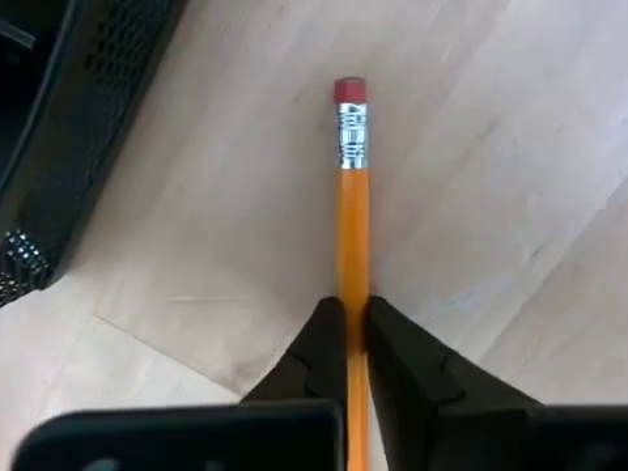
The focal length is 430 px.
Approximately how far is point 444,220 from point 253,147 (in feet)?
0.13

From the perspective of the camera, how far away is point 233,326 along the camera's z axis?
3.68 inches

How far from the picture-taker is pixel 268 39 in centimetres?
7.5

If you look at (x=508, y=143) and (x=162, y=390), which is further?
(x=162, y=390)

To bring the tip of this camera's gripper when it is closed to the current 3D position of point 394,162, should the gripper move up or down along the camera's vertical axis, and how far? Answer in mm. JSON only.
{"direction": "up", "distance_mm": 34}

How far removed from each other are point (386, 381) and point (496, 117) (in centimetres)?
5.5

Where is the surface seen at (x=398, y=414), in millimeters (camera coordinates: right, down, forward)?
(15, 32, 76)

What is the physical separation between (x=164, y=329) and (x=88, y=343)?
19 mm

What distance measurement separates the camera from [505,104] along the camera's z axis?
0.08m

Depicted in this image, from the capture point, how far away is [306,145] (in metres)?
0.08

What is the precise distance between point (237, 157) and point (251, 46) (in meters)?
0.02

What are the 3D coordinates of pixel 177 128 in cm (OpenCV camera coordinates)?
(-2.6, -2.0, 8.1)

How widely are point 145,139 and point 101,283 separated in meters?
0.03

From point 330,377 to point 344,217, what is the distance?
1.21 inches

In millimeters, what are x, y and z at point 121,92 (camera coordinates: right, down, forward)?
(-35, -26, 78)

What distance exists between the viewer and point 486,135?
79 mm

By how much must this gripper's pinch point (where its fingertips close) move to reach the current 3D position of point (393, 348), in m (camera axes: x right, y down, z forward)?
(0.004, 0.001, -0.032)

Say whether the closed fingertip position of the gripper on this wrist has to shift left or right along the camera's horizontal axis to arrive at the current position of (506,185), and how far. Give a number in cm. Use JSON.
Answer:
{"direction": "right", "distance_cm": 2.7}

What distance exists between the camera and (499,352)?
0.09m

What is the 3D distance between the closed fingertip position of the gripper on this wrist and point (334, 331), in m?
0.03

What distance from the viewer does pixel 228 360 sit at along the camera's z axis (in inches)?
3.80

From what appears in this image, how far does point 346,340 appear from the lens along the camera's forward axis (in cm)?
8.3

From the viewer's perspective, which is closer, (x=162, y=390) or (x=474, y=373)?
(x=474, y=373)

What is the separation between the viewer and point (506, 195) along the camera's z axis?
3.25 inches
